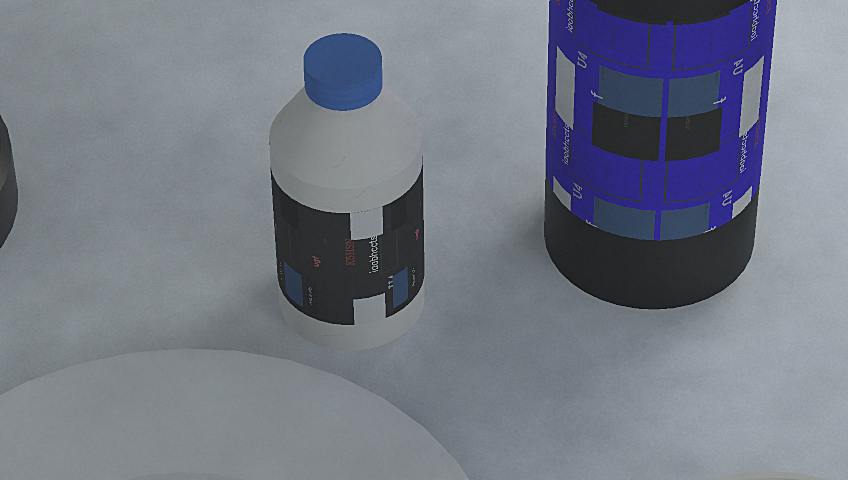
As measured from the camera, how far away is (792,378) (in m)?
1.209

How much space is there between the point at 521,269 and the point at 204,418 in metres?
0.156

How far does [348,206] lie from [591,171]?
10.1 centimetres

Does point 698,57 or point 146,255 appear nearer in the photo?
point 698,57

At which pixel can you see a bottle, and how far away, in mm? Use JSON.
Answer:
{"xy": [348, 201], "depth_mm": 1164}

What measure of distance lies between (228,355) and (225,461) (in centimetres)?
4.6

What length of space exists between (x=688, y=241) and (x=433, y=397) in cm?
12.0

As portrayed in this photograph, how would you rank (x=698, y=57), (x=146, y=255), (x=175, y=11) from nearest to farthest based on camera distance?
(x=698, y=57)
(x=146, y=255)
(x=175, y=11)

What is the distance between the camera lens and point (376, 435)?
117.0cm

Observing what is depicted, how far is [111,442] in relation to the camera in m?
1.177

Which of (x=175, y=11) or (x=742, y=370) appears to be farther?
(x=175, y=11)

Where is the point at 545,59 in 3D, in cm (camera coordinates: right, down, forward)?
(5.4, -8.0, 134.7)

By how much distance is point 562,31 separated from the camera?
1164mm

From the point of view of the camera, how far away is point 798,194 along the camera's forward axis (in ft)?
4.213

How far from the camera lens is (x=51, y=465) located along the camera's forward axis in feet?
3.835

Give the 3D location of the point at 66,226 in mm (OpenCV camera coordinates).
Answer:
(-150, -6, 1275)

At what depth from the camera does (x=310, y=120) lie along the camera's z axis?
1.158m

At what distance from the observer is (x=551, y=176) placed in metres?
1.227
